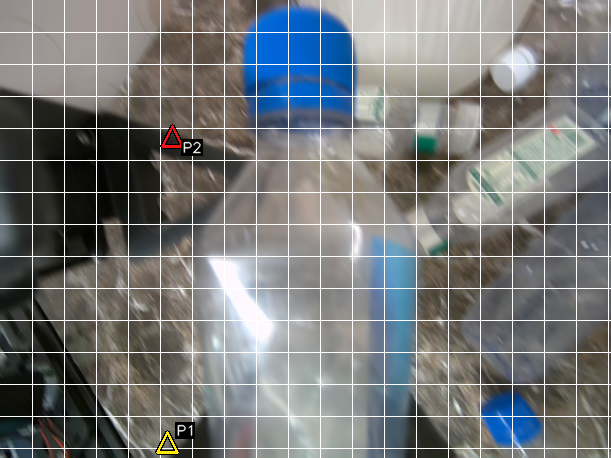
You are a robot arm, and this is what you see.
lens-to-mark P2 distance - 0.116 m
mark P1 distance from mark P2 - 0.308 m
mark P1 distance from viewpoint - 0.276 m
